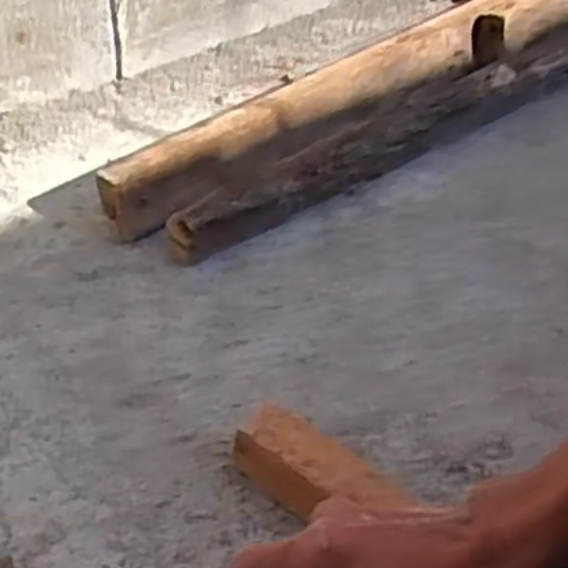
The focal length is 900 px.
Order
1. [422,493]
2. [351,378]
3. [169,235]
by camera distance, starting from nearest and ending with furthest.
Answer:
[422,493] → [351,378] → [169,235]

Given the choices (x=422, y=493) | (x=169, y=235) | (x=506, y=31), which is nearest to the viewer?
(x=422, y=493)

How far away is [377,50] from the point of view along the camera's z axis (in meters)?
1.080

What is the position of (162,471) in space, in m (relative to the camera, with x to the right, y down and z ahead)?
(-0.098, 0.151, 0.715)

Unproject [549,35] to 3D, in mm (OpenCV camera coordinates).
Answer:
(343, -319, 1193)

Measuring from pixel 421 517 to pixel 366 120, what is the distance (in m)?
0.674

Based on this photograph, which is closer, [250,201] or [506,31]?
[250,201]

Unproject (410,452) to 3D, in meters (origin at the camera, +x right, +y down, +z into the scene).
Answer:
(0.105, 0.140, 0.744)

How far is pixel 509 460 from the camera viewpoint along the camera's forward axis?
0.743 meters

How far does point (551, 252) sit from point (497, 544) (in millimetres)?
606

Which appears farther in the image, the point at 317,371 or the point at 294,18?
the point at 294,18

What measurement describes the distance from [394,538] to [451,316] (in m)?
0.493

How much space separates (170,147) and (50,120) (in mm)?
179

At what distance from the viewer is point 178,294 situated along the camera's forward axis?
0.869m

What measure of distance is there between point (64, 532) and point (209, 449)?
0.133 meters

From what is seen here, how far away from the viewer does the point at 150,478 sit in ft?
2.330

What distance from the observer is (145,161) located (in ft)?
2.992

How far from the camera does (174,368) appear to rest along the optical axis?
799 mm

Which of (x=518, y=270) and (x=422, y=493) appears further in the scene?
(x=518, y=270)

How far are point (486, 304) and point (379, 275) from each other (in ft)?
0.353

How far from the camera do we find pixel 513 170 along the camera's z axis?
1.054 m

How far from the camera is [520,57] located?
1155 millimetres

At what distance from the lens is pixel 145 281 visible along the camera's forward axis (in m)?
0.881
